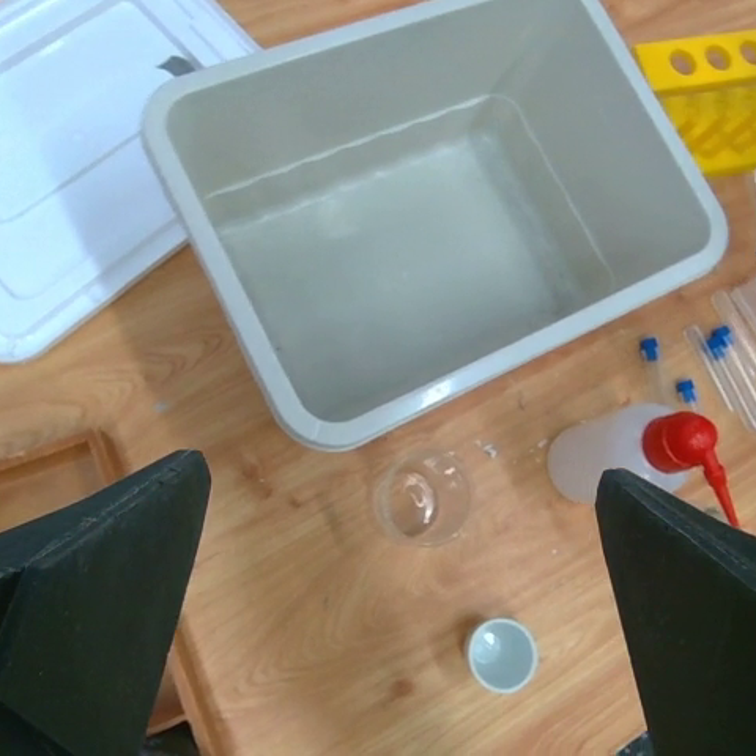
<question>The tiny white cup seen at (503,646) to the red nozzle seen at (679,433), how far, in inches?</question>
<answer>7.2 inches</answer>
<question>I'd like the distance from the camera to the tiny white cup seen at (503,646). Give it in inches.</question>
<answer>17.5 inches</answer>
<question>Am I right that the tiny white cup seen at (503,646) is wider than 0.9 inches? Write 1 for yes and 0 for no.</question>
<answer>1</answer>
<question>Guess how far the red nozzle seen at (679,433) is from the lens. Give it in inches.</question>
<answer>14.7 inches</answer>
